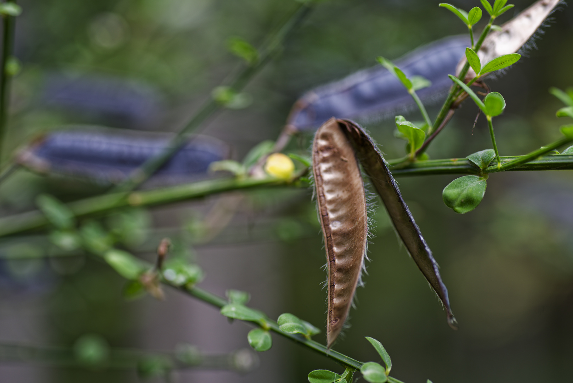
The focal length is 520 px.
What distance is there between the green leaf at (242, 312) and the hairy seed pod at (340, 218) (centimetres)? 2.9 centimetres
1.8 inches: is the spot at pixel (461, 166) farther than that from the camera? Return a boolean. true
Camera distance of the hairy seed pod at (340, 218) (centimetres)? 9.1 centimetres
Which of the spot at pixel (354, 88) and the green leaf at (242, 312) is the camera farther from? the spot at pixel (354, 88)
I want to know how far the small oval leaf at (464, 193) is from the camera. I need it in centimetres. 9.0 centimetres
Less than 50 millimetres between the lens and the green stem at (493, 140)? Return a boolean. false
